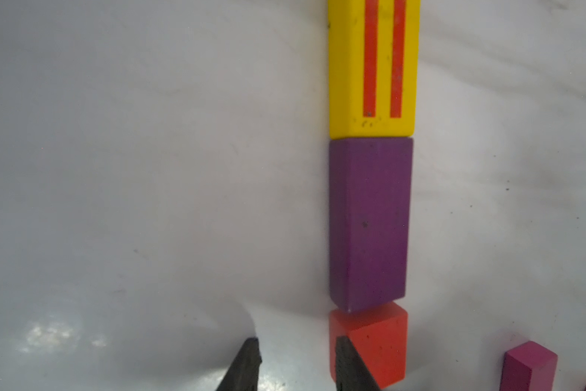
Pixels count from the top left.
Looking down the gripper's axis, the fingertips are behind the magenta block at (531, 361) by 3.7cm.
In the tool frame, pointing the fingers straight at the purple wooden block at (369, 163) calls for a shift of 2.4cm right and 6.3cm up.
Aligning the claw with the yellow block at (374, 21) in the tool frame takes 2.3cm right and 10.2cm up.
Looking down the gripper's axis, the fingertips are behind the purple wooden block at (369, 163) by 2.0cm.
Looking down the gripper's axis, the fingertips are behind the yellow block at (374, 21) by 3.1cm.
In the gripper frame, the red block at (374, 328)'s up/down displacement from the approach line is 0.7cm up.
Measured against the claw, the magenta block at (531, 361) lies right.
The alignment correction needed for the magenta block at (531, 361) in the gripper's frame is 14.5cm right and 6.1cm down.
